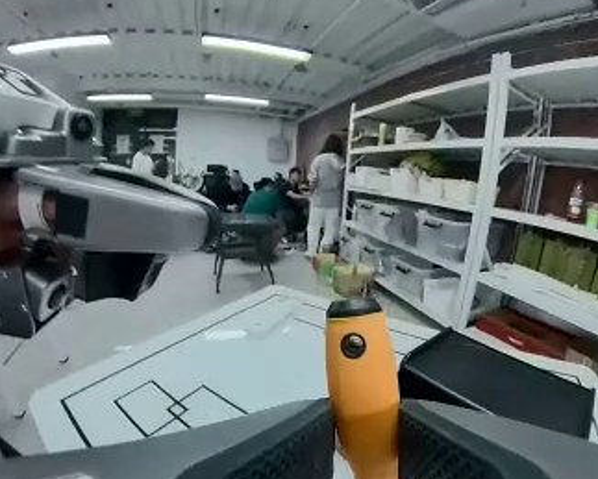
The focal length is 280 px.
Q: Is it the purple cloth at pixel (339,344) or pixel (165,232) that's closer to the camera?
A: Can't see any purple cloth.
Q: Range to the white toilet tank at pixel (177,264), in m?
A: White toilet tank not visible.
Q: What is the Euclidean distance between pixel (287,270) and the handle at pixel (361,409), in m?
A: ~3.25 m.
